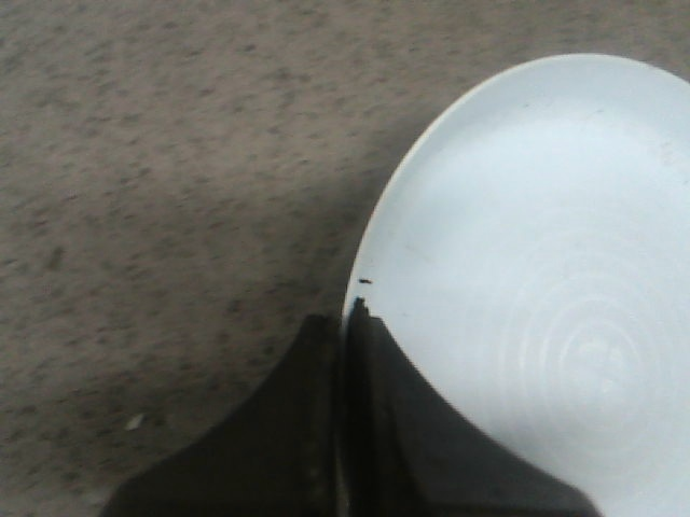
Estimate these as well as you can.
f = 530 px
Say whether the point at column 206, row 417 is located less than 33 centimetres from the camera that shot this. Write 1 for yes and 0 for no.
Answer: 1
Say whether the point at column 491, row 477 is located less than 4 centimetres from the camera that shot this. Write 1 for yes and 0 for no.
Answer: 0
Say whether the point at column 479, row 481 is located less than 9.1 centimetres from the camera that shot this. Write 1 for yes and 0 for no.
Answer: 1
